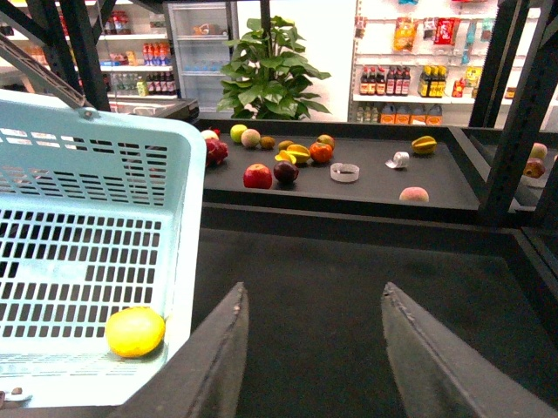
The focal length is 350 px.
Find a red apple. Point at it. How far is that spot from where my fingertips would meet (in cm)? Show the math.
Where the fingertips would meet: at (306, 291), depth: about 10.0 cm
Red apple: at (257, 177), depth: about 108.5 cm
Forward = object depth - fingertip depth = 108.5 - 10.0 = 98.5 cm
Right of the fingertips: about -7.5 cm
Down from the fingertips: about -13.5 cm
Total distance = sqrt(forward^2 + right^2 + down^2) = sqrt(98.5^2 + (-7.5)^2 + (-13.5)^2) = 99.7 cm
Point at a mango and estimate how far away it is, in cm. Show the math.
Position in the image: (135, 331)
Edge pixels: (135, 306), (135, 357)
Span in the image = 357 - 306 = 51 px
Physical span: about 5.7 cm
Distance = focal length * physical span / span in the image = 350 * 5.7 / 51 = 39.1 cm
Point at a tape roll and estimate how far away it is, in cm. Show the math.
Position in the image: (344, 172)
Edge pixels: (330, 173), (359, 173)
Span in the image = 359 - 330 = 29 px
Physical span: about 9.9 cm
Distance = focal length * physical span / span in the image = 350 * 9.9 / 29 = 119.5 cm
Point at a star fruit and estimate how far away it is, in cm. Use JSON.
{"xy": [425, 144], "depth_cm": 132.2}
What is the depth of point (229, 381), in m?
0.08
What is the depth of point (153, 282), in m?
0.50
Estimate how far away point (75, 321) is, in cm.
45.7
